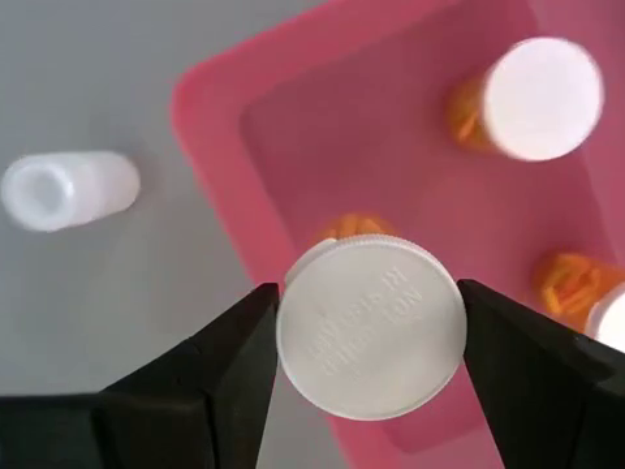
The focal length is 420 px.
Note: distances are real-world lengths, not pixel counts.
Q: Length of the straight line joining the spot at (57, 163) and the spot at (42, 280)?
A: 11 centimetres
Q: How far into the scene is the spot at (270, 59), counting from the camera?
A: 21 centimetres
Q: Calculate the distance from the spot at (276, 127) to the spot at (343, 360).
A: 15 centimetres
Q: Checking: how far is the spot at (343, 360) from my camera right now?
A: 9 centimetres
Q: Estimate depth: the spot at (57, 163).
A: 17 centimetres
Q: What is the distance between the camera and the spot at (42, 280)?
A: 25 centimetres
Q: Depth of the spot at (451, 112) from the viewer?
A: 21 centimetres
